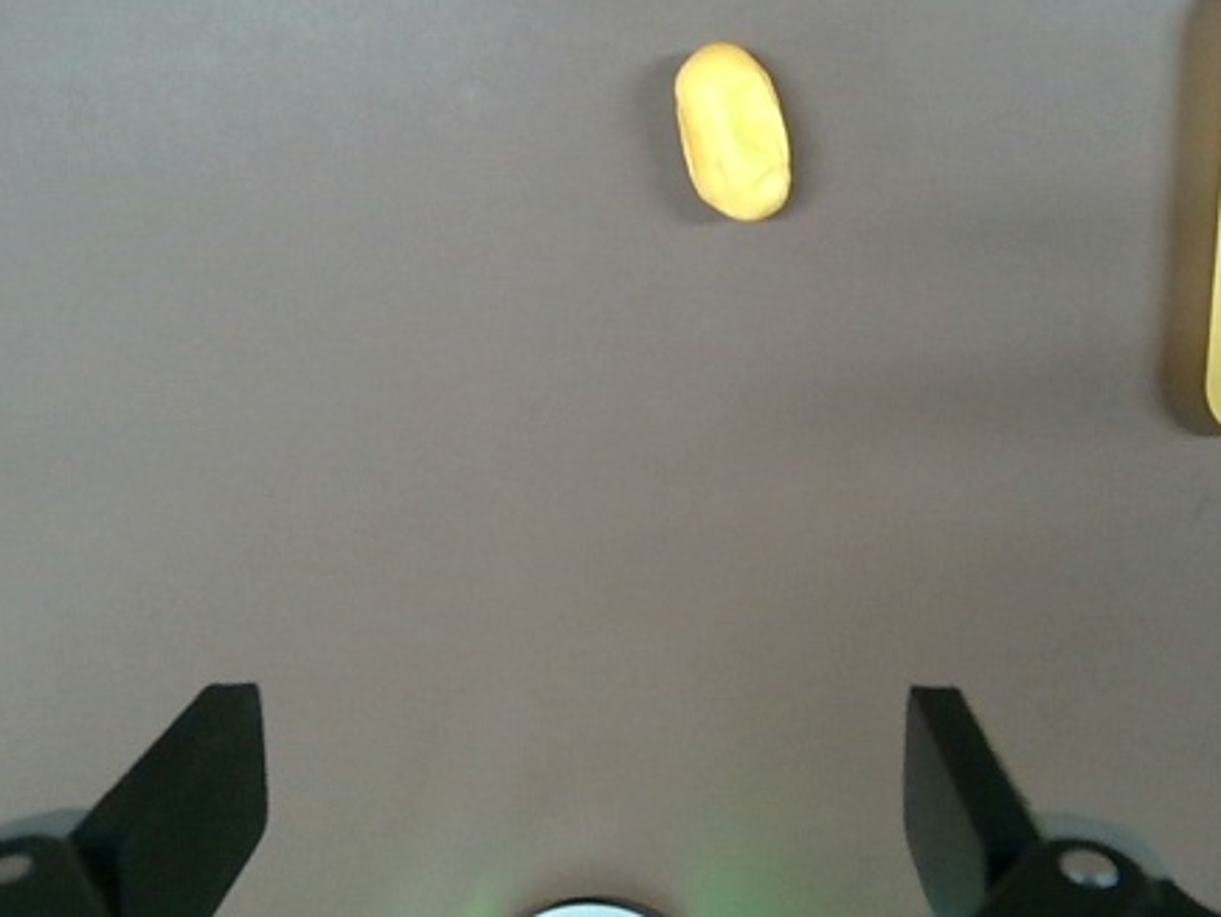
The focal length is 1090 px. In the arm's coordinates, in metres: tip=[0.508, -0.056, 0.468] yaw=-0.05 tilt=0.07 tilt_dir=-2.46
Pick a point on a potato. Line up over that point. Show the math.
Potato: pixel (732, 127)
Going straight down, the gripper lands at: (683, 343)
Error right in the picture ≈ 0.029 m
Error up in the picture ≈ 0.116 m
Picture right, in the arm's axes = (cos(yaw), sin(yaw)) = (cos(-0.05), sin(-0.05)) = (0.999, -0.050)
Picture up, in the arm's axes = (-sin(yaw), cos(yaw)) = (0.050, 0.999)
Move = error right × picture right + error up × picture up = 0.029 × (0.999, -0.050) + 0.116 × (0.050, 0.999) = (0.035, 0.114) m
Target = tip + move = (0.508, -0.056) + (0.035, 0.114) = (0.543, 0.058) m
Length of the move = √(0.035² + 0.114²) = 0.119 m
Lined up before moving (within 0.02 m)? 0.119 ≥ 0.02, so no
